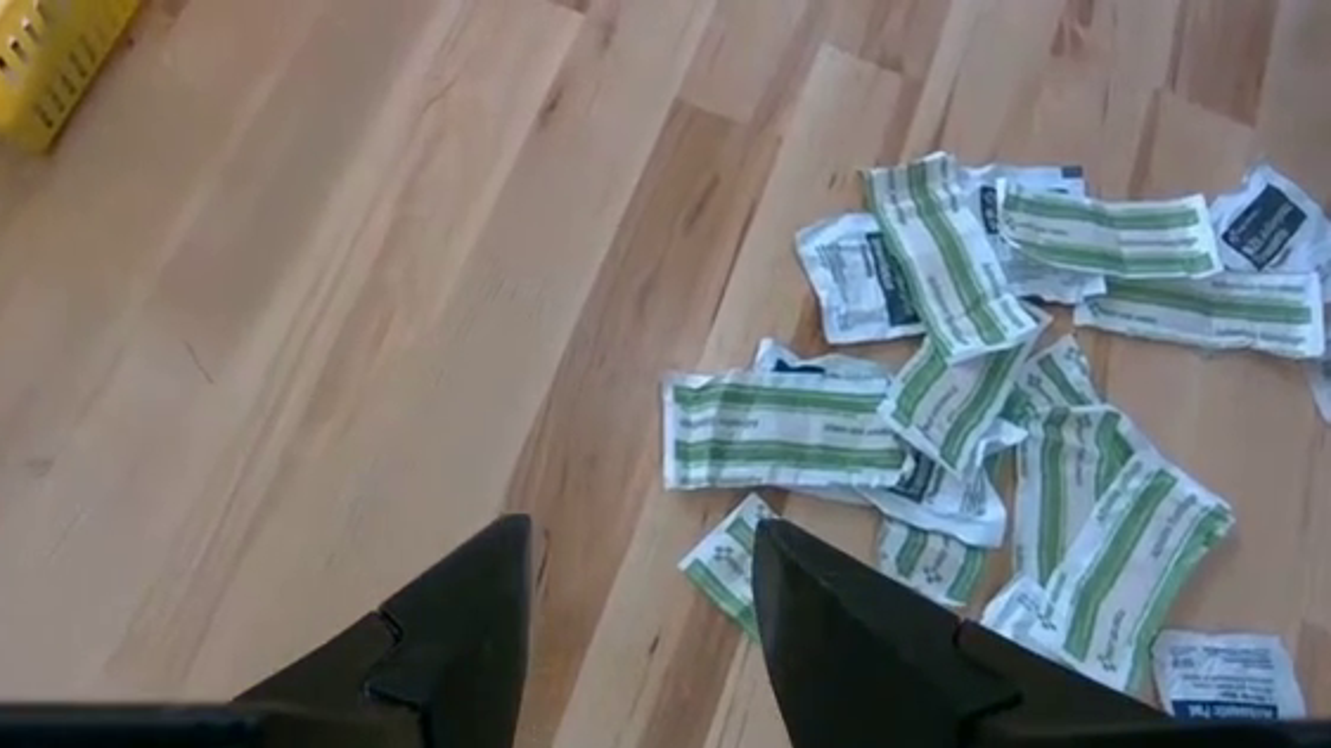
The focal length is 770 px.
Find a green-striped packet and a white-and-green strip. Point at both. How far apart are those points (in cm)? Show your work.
Green-striped packet: pixel (922, 202), depth ≈ 28.2 cm
White-and-green strip: pixel (1159, 521), depth ≈ 26.0 cm
Difference across the image ≈ 13.6 cm
Depth difference = 28.2 - 26.0 = 2.2 cm
Distance = √(difference across the image² + depth difference²) = √(13.6² + 2.2²) = 13.8 cm
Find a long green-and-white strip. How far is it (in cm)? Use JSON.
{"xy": [1107, 237], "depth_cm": 28.7}
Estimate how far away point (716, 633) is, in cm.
24.4
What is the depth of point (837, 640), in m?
0.08
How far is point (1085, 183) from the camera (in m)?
0.29
